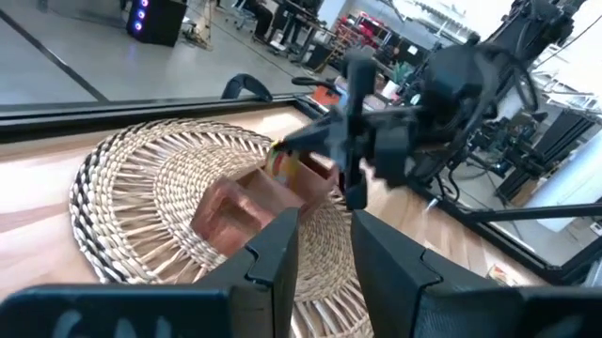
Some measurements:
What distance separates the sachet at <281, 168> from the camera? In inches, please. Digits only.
14.5
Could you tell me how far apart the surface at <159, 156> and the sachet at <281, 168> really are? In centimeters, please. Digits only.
14.5
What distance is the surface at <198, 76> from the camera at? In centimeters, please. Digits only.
309.3
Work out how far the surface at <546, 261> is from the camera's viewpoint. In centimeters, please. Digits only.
66.1
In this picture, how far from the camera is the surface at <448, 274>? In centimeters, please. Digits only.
6.3
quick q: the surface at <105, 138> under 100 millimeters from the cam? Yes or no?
No.
